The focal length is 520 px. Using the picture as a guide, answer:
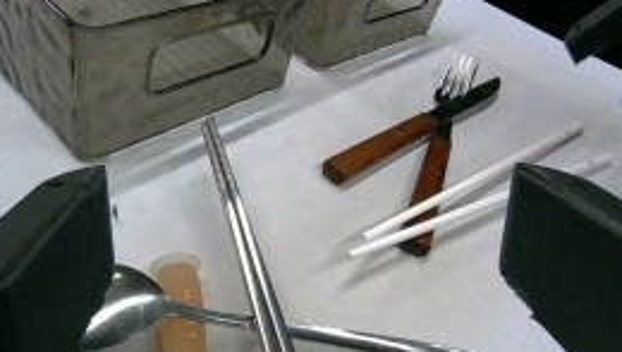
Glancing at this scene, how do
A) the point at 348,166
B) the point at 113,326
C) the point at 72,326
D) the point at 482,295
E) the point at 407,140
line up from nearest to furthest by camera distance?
the point at 72,326
the point at 113,326
the point at 482,295
the point at 348,166
the point at 407,140

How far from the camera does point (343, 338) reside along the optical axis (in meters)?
0.208

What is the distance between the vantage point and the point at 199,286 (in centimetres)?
20.5

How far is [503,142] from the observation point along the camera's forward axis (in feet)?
1.206

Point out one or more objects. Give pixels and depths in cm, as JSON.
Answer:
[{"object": "silver spoon", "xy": [132, 305], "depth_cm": 18.6}, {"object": "peach plastic handle", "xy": [185, 346], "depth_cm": 18.6}]

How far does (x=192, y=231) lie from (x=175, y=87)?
7.6 cm

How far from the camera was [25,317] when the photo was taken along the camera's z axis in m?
0.064

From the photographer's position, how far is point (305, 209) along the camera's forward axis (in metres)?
0.269

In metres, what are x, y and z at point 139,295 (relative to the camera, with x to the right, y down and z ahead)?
(-0.063, 0.044, 0.189)

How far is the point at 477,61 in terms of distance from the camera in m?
0.408

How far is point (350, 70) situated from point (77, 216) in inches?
12.70

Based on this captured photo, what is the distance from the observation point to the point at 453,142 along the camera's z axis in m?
0.351

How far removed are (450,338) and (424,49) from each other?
273 mm

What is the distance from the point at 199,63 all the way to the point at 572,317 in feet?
0.956

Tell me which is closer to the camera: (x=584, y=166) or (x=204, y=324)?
(x=204, y=324)

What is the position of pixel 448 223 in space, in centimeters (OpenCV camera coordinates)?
(7.4, 2.6, 29.1)

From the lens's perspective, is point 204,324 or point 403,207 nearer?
point 204,324

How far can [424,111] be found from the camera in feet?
1.212
